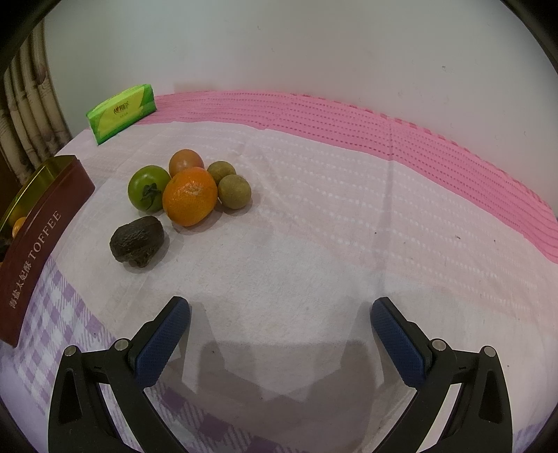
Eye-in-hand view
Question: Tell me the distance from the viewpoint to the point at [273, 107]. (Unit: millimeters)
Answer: ~267 millimetres.

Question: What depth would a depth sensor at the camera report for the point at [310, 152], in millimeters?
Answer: ~197 millimetres.

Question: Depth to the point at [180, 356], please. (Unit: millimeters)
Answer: ~93 millimetres.

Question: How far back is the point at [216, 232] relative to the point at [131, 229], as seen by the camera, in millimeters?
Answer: ~31 millimetres.

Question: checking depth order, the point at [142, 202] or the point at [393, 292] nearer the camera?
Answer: The point at [393, 292].

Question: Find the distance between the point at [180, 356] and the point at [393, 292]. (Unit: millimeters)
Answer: ~127 millimetres.

